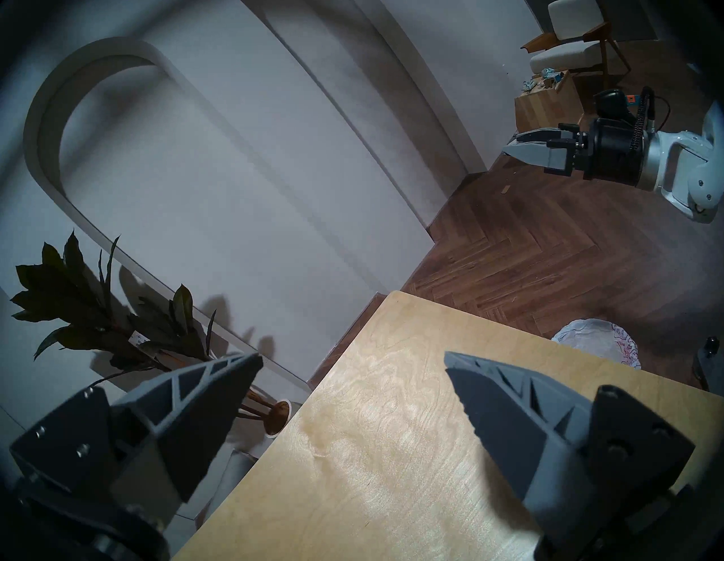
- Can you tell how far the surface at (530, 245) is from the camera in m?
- approximately 1.36 m
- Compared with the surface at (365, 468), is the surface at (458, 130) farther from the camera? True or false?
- true
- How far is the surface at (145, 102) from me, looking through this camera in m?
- approximately 1.10 m
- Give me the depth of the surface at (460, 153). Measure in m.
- approximately 2.11 m
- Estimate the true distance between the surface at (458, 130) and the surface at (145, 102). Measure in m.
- approximately 1.98 m
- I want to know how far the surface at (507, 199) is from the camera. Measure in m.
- approximately 1.71 m
